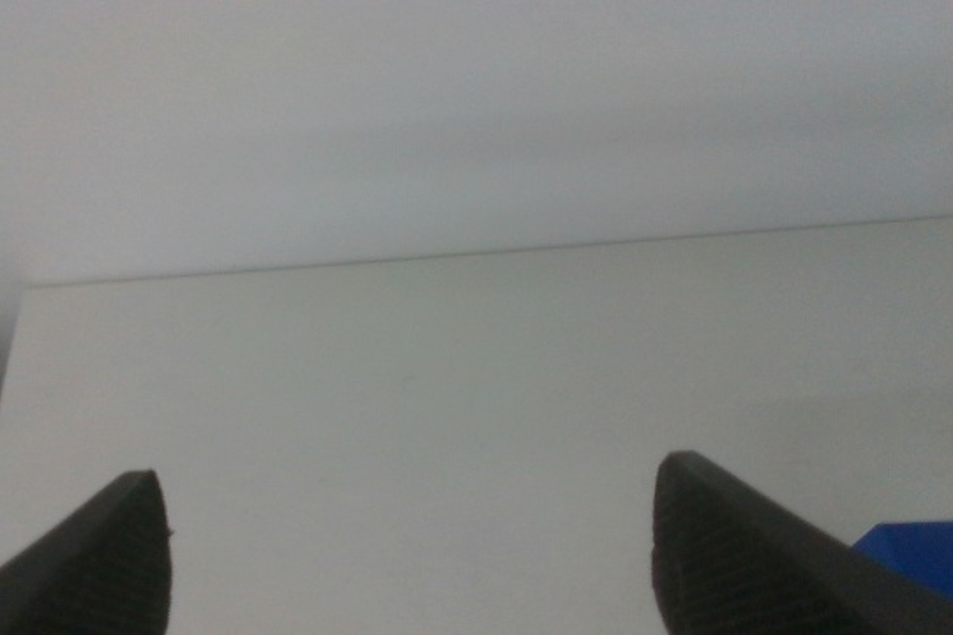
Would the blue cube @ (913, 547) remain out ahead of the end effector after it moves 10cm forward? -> yes
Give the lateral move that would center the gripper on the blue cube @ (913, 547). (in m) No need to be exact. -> 0.24m to the right
